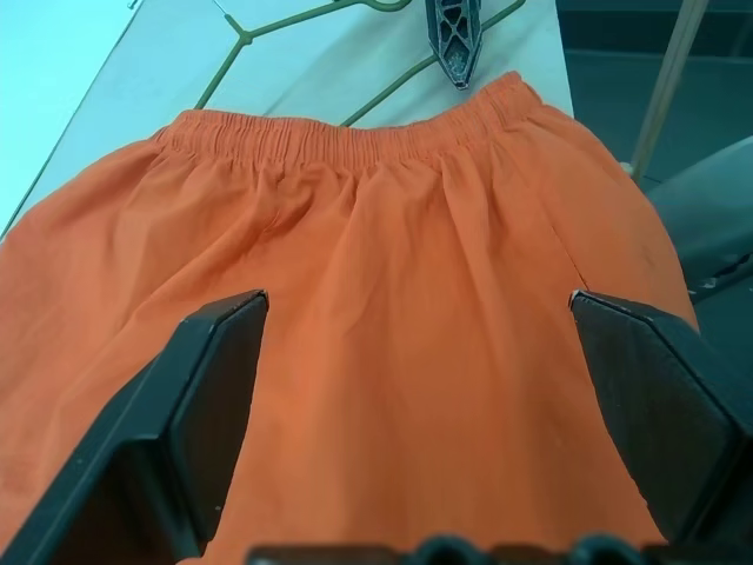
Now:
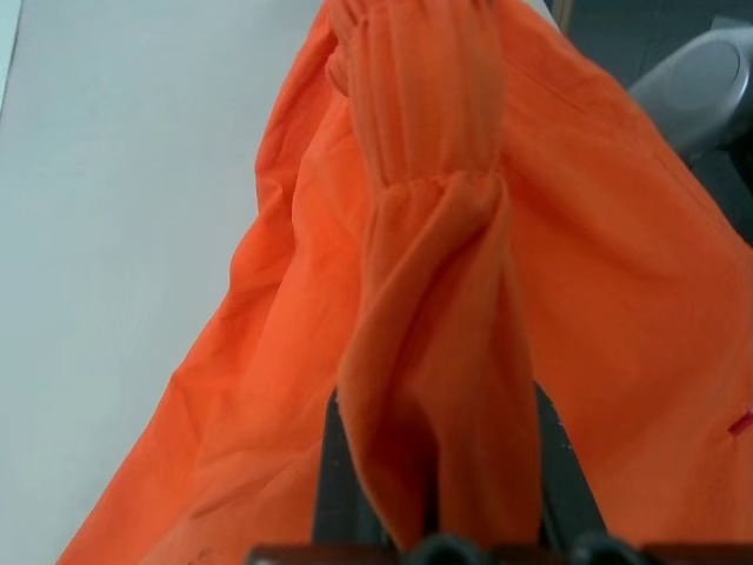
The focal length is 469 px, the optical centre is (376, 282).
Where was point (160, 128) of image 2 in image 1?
hidden
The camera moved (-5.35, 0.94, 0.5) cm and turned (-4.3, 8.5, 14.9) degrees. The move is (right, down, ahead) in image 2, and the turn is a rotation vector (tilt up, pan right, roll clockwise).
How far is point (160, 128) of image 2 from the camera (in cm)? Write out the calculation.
Same point in image 1: hidden, so can't triangulate
Depth by eye ≈ 32.1 cm
